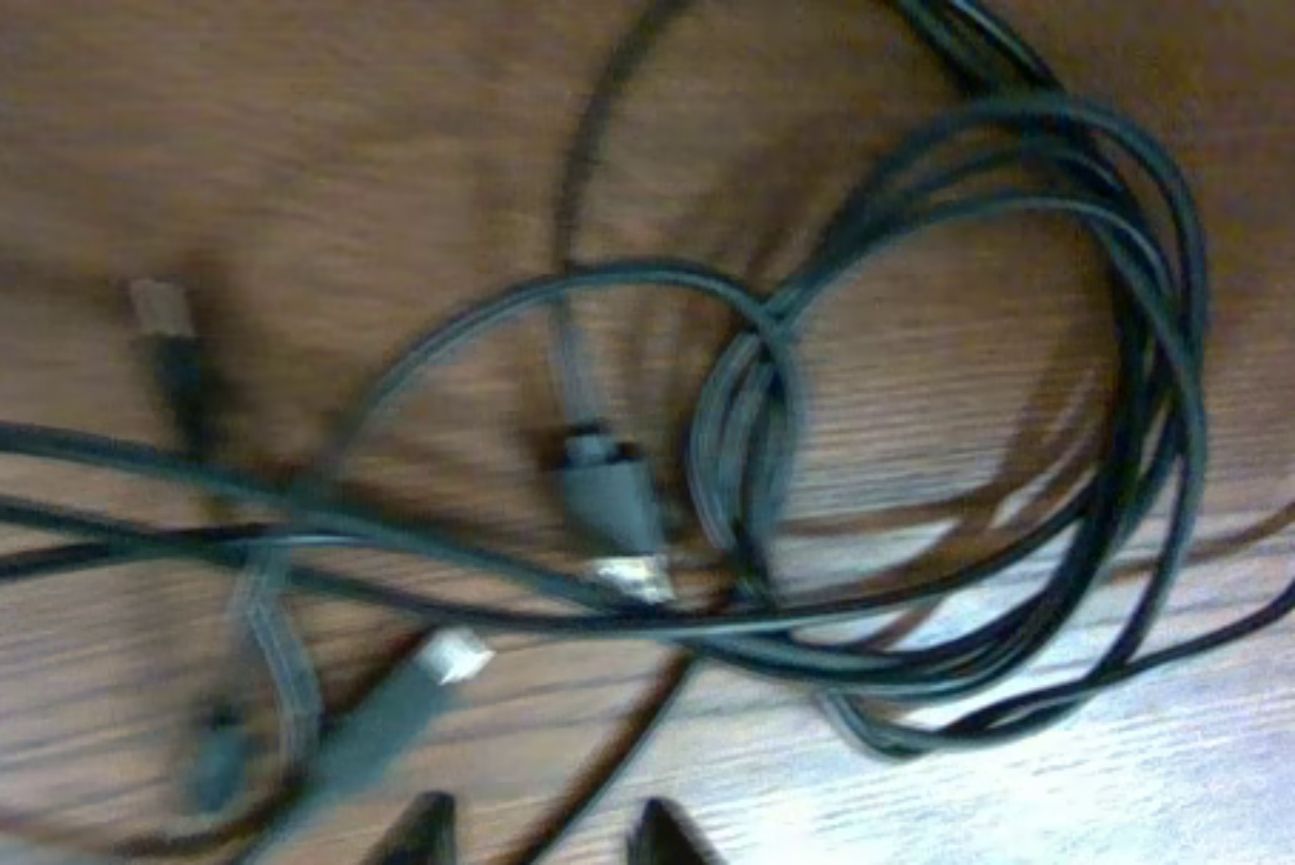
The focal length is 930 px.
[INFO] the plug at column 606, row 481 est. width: 1.3 centimetres
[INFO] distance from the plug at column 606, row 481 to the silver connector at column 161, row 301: 7.2 centimetres
